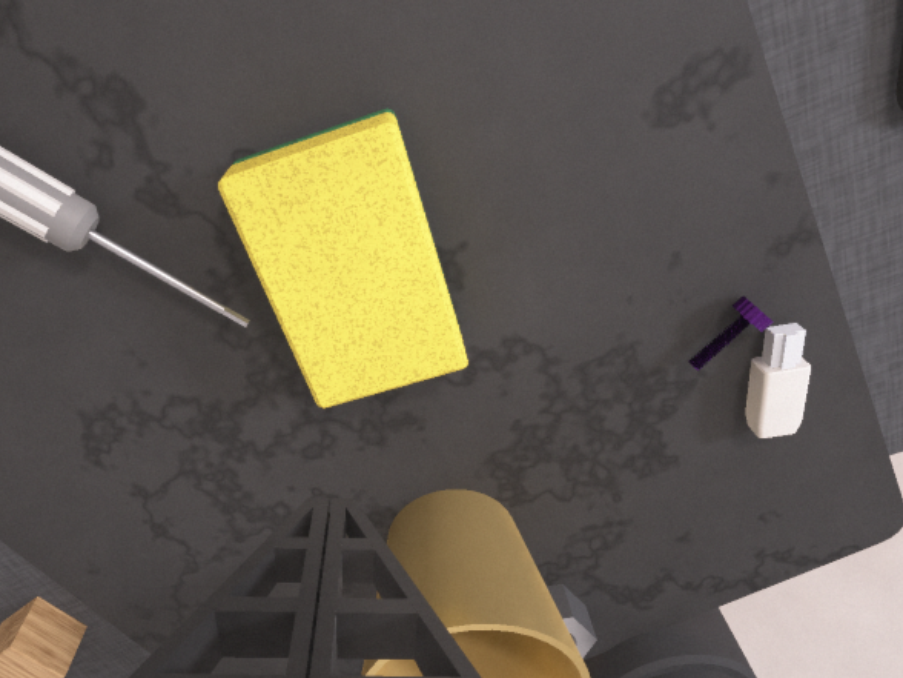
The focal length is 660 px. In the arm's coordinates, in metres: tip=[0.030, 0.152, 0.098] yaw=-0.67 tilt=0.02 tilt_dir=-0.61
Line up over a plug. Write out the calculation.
Plug: pixel (777, 383)
Spot straight below the gripper: (347, 306)
Error right in the image ~ 0.167 m
Error up in the image ~ -0.036 m
Image right, in the arm's axes = (cos(yaw), sin(yaw)) = (cos(-0.67), sin(-0.67)) = (0.784, -0.621)
Image up, in the arm's axes = (-sin(yaw), cos(yaw)) = (0.621, 0.784)
Move = error right * image right + error up * image up = 0.167 * (0.784, -0.621) + (-0.036) * (0.621, 0.784) = (0.109, -0.132) m
New position = tip + move = (0.030, 0.152) + (0.109, -0.132) = (0.139, 0.020) m
Length of the move = sqrt(0.109**2 + (-0.132)**2) = 0.171 m
Lined up before the move (within 0.02 m)? 0.171 >= 0.02, so no
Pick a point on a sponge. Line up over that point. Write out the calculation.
Sponge: pixel (347, 259)
Spot straight below the gripper: (347, 306)
Error right in the image ~ 0.000 m
Error up in the image ~ 0.016 m
Image right, in the arm's axes = (cos(yaw), sin(yaw)) = (cos(-0.67), sin(-0.67)) = (0.784, -0.621)
Image up, in the arm's axes = (-sin(yaw), cos(yaw)) = (0.621, 0.784)
Move = error right * image right + error up * image up = 0.000 * (0.784, -0.621) + 0.016 * (0.621, 0.784) = (0.010, 0.013) m
New position = tip + move = (0.030, 0.152) + (0.010, 0.013) = (0.040, 0.165) m
Length of the move = sqrt(0.010**2 + 0.013**2) = 0.016 m
Lined up before the move (within 0.02 m)? 0.016 < 0.02, so yes
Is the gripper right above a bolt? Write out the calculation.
Bolt: pixel (731, 331)
Spot straight below the gripper: (347, 306)
Error right in the image ~ 0.145 m
Error up in the image ~ -0.017 m
Image right, in the arm's axes = (cos(yaw), sin(yaw)) = (cos(-0.67), sin(-0.67)) = (0.784, -0.621)
Image up, in the arm's axes = (-sin(yaw), cos(yaw)) = (0.621, 0.784)
Move = error right * image right + error up * image up = 0.145 * (0.784, -0.621) + (-0.017) * (0.621, 0.784) = (0.103, -0.103) m
New position = tip + move = (0.030, 0.152) + (0.103, -0.103) = (0.133, 0.049) m
Length of the move = sqrt(0.103**2 + (-0.103)**2) = 0.146 m
Lined up (within 0.02 m)? 0.146 >= 0.02, so no
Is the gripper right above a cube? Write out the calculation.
Cube: pixel (31, 649)
Spot straight below the gripper: (347, 306)
Error right in the image ~ -0.150 m
Error up in the image ~ -0.180 m
Image right, in the arm's axes = (cos(yaw), sin(yaw)) = (cos(-0.67), sin(-0.67)) = (0.784, -0.621)
Image up, in the arm's axes = (-sin(yaw), cos(yaw)) = (0.621, 0.784)
Move = error right * image right + error up * image up = -0.150 * (0.784, -0.621) + (-0.180) * (0.621, 0.784) = (-0.229, -0.048) m
New position = tip + move = (0.030, 0.152) + (-0.229, -0.048) = (-0.199, 0.104) m
Length of the move = sqrt((-0.229)**2 + (-0.048)**2) = 0.234 m
Lined up (within 0.02 m)? 0.234 >= 0.02, so no
